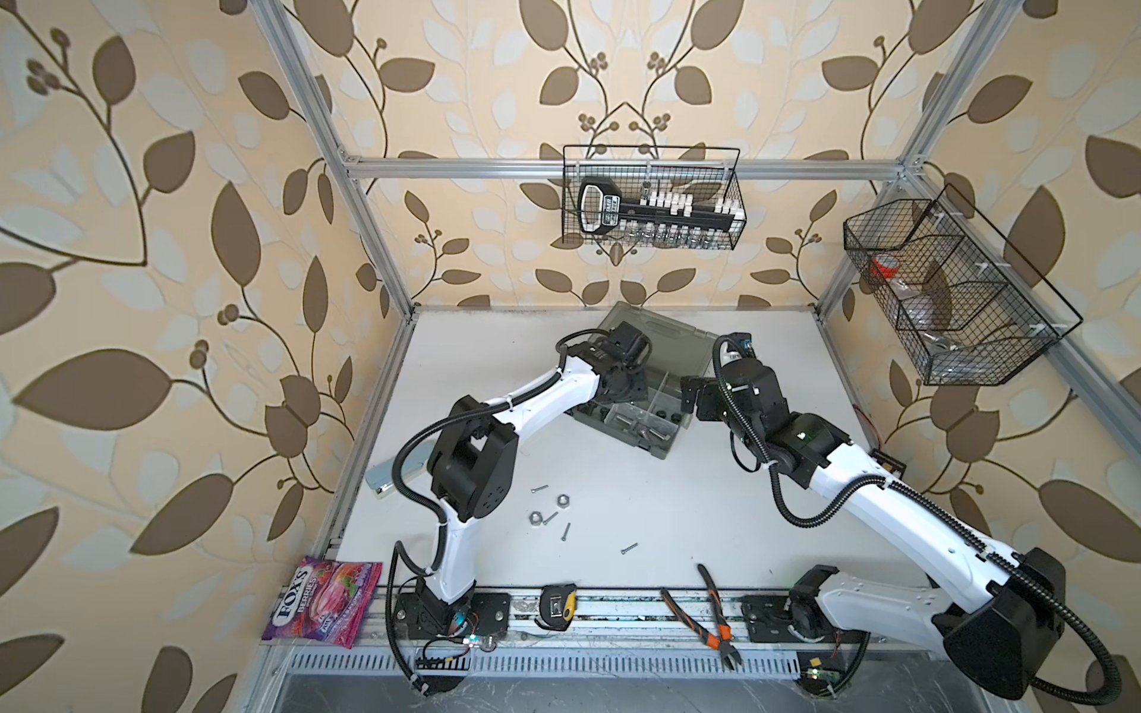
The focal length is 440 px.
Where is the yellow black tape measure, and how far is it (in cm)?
(561, 599), 74.4 cm
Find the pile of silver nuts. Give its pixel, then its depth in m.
(563, 500), 0.886 m
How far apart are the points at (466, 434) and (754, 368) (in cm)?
38.4
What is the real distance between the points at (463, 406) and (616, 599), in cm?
49.6
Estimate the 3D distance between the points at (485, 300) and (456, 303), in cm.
8.7
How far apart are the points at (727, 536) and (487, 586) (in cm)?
46.4
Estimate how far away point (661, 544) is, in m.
0.836
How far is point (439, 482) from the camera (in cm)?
54.2
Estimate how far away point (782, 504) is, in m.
0.512
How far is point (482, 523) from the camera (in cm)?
59.1
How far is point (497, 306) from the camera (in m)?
1.263
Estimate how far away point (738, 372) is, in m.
0.579
